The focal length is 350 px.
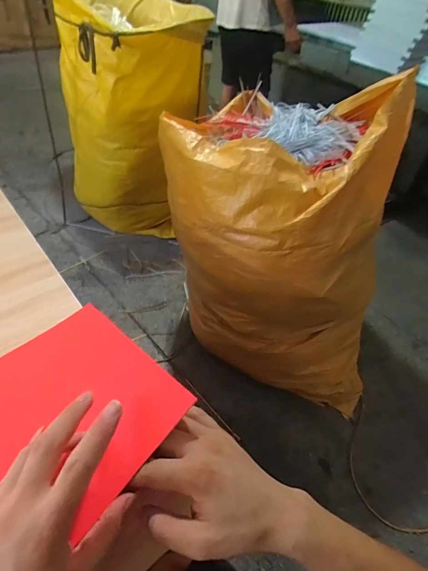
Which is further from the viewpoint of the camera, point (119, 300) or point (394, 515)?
point (119, 300)

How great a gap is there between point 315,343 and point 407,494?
59.1 centimetres

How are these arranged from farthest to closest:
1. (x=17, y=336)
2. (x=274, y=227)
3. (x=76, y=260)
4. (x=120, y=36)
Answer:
1. (x=76, y=260)
2. (x=120, y=36)
3. (x=274, y=227)
4. (x=17, y=336)

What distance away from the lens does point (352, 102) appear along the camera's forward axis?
111.1cm

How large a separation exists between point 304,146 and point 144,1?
1.478m

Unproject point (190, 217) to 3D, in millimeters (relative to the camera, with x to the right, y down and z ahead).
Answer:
(-70, -208, 1069)

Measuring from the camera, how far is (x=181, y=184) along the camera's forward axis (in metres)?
0.999

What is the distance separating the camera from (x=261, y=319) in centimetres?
113.4

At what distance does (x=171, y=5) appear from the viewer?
1764mm

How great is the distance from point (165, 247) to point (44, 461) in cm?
172.1

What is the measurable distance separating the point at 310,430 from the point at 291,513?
1.104 meters

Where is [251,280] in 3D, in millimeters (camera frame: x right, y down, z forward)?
(113, -14, 1046)

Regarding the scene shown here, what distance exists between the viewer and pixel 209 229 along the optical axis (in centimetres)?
99.0

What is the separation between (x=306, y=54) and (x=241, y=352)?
1858 millimetres

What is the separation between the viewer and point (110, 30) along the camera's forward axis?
1278mm

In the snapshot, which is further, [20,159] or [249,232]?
[20,159]

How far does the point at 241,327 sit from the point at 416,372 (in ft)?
2.868

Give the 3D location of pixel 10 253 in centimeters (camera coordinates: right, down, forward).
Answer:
(-38.7, -6.1, 67.0)

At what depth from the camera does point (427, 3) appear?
144.4cm

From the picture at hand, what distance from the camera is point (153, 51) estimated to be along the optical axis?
1.363m

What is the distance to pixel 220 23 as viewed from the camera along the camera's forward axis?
6.941 ft

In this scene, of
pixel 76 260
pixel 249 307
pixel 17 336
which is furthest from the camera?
pixel 76 260

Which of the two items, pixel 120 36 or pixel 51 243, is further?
pixel 51 243
